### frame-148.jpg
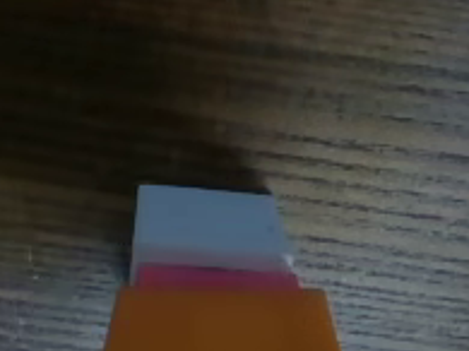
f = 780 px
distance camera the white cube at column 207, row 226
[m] 0.133 metres
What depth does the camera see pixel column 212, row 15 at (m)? 0.137 metres
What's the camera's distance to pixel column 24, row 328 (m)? 0.154 metres
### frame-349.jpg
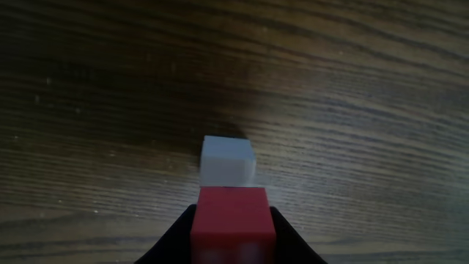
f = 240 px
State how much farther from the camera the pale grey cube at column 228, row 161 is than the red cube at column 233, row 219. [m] 0.030 metres
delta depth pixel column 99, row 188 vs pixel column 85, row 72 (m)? 0.022 metres
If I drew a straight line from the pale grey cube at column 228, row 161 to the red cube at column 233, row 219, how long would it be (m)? 0.034 metres
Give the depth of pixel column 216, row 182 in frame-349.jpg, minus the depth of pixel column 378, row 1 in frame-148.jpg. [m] -0.024 metres
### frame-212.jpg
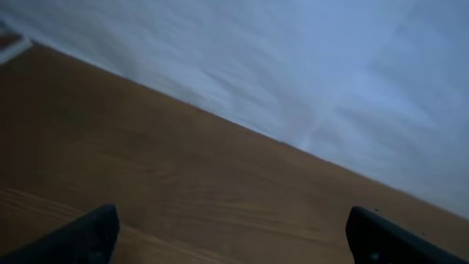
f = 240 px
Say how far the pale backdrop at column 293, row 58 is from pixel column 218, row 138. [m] 0.266 metres
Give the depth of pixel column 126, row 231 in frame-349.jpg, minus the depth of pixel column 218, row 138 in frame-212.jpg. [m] -0.457 metres
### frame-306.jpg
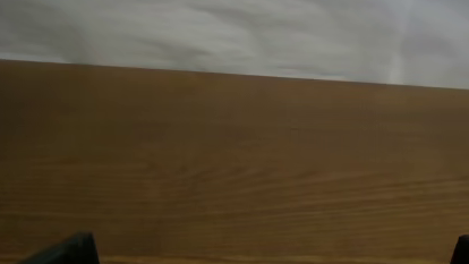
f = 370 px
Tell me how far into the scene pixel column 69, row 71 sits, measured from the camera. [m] 0.613 metres
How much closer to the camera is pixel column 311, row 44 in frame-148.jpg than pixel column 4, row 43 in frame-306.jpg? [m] 0.480 metres
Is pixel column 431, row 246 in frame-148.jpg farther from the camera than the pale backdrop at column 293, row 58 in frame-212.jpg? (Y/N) N
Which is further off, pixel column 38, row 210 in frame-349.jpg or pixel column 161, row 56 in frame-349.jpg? Pixel column 38, row 210 in frame-349.jpg
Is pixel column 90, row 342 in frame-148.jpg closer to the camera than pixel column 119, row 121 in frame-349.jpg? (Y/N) N
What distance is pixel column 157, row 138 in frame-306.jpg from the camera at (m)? 0.460 metres
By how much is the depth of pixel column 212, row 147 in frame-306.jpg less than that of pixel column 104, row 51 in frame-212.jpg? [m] 0.169 metres
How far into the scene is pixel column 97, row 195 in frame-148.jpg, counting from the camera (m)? 0.146 metres
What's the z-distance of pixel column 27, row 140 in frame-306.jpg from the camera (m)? 0.446 metres
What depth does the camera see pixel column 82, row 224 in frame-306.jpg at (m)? 0.340 metres
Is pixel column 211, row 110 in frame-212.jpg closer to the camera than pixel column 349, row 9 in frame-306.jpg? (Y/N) N
